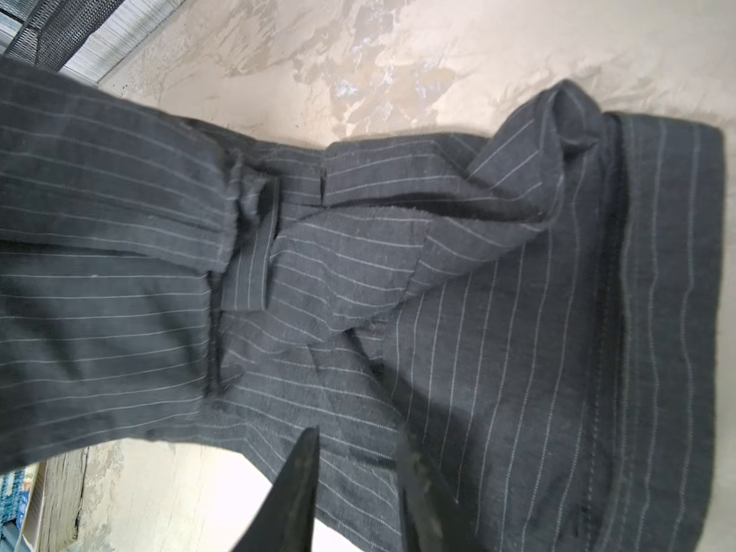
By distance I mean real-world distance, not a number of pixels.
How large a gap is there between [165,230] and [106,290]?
52 millimetres

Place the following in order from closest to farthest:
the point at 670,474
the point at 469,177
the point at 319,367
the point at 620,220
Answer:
the point at 670,474 → the point at 620,220 → the point at 469,177 → the point at 319,367

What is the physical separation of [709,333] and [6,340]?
13.54 inches

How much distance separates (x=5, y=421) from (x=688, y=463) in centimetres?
33.5

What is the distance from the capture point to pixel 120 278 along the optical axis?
200 millimetres

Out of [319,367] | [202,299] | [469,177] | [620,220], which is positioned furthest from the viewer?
[202,299]

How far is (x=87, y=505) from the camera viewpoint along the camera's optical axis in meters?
0.36

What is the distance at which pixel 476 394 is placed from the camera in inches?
6.11

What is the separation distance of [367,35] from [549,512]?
12.09 inches

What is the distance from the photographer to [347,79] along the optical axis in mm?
250

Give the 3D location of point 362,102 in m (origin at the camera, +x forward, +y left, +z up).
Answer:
(0.239, 0.005, 0.126)

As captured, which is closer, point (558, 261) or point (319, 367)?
point (558, 261)

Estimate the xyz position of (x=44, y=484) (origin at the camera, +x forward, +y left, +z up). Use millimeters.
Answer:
(345, 370, -223)

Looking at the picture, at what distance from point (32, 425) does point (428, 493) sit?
24.7cm

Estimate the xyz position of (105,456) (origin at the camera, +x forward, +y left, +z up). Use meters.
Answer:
(0.357, 0.309, -0.199)

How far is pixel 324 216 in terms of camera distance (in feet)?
0.66

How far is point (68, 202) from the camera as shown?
17.5 centimetres

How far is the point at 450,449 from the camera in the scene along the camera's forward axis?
15.8 cm

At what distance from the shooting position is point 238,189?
0.20 m

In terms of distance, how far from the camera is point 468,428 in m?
0.15

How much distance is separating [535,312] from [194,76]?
17.75 inches

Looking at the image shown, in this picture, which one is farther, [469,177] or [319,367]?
[319,367]

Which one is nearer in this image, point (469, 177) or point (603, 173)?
point (603, 173)
